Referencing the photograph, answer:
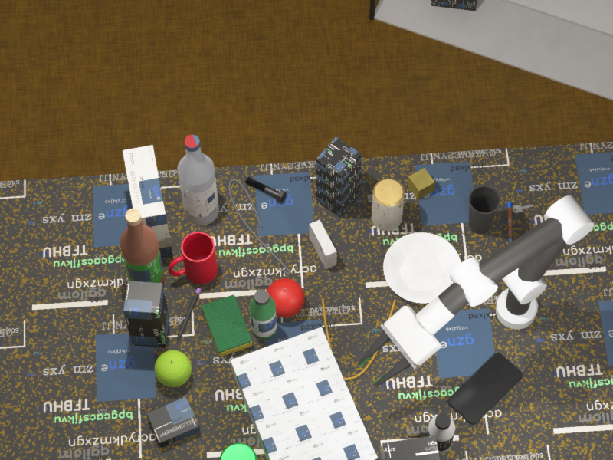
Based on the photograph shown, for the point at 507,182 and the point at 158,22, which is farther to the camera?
the point at 158,22

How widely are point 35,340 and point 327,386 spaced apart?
62.2 centimetres

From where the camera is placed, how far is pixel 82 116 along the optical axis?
15.632 ft

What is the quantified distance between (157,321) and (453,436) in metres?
0.633

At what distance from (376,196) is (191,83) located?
1.352 metres

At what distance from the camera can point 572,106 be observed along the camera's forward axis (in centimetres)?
476.8

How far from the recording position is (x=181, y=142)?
472.5 centimetres

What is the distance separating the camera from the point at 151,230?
3.466m

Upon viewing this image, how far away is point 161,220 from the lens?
11.497ft

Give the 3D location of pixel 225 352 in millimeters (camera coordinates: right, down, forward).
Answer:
(-167, 252, 3547)

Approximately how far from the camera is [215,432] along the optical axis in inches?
137.29

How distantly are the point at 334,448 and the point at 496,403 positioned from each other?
35.4cm

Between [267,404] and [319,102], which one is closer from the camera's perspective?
[267,404]

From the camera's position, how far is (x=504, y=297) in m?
3.577

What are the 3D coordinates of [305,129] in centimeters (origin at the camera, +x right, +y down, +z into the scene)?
(-0.3, -27.5, 474.1)

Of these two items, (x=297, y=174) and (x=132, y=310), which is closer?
(x=132, y=310)

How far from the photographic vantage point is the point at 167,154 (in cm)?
471.0

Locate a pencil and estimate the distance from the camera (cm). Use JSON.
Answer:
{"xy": [509, 221], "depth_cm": 368.6}
